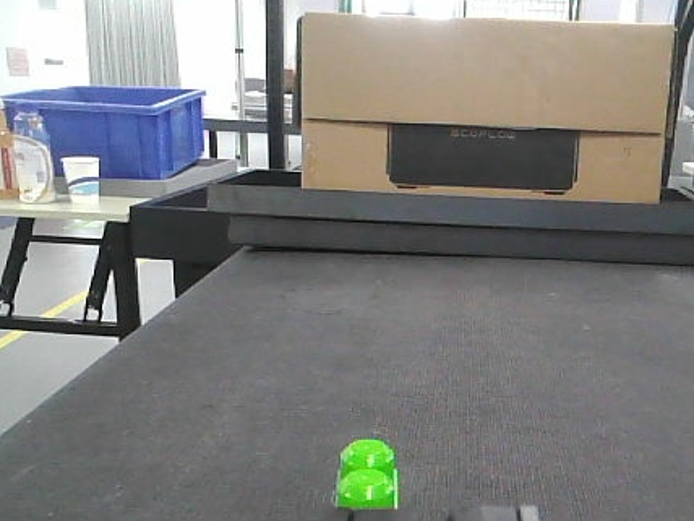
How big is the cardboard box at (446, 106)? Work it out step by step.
True size ≈ 46.2 cm
Edges: (302, 101), (665, 114)
Apparent size = √((665 - 302)² + (114 - 101)²) = 363 px
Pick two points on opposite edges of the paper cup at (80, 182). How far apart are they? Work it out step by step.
True size ≈ 8.0 cm
Edges: (79, 156), (82, 201)
Apparent size = √((82 - 79)² + (201 - 156)²) = 45 px
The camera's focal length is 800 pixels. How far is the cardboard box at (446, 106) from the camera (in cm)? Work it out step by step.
Distance = focal length × true size / apparent size = 800 × 46.2 / 363 = 101.8 cm
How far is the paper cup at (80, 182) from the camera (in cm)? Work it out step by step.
Distance = focal length × true size / apparent size = 800 × 8.0 / 45 = 142.2 cm
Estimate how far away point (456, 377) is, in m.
0.64
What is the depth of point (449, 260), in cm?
105.0
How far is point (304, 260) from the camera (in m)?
1.02
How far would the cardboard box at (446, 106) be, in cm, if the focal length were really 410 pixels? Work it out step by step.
Distance = focal length × true size / apparent size = 410 × 46.2 / 363 = 52.2 cm
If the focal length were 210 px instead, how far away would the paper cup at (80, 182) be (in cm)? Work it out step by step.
Distance = focal length × true size / apparent size = 210 × 8.0 / 45 = 37.3 cm
